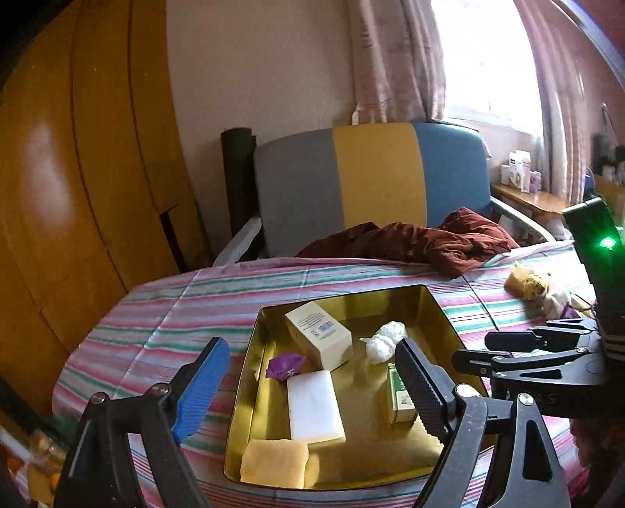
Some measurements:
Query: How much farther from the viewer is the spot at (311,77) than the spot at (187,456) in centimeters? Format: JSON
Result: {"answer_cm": 73.5}
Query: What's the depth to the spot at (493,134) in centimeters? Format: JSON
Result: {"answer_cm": 97.2}
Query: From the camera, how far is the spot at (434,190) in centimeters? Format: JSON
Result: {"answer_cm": 91.9}
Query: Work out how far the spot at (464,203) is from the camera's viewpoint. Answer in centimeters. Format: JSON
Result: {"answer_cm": 91.3}
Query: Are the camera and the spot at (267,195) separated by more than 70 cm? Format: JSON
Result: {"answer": true}
